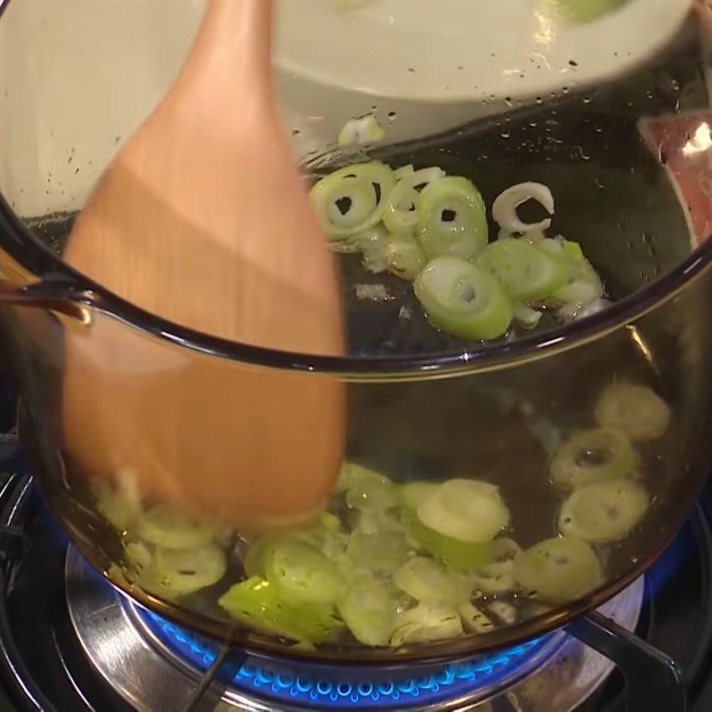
- What is the longest measurement of the sliced green onion at (x=279, y=611)? Roughly is fine.
- Maybe 1 inch.
- What's the end-to-end length of the scallion ring at (x=463, y=299)? Roughly is fine.
- 1 inch.
- how far apart the sliced green onion at (x=279, y=611) and the chopped white scallion at (x=517, y=199)
Roughly is fine.
- Somewhere around 6 inches.
- Work out whether the scallion ring at (x=463, y=299) or the sliced green onion at (x=279, y=611) is the more distant one.
- The scallion ring, it's more distant.
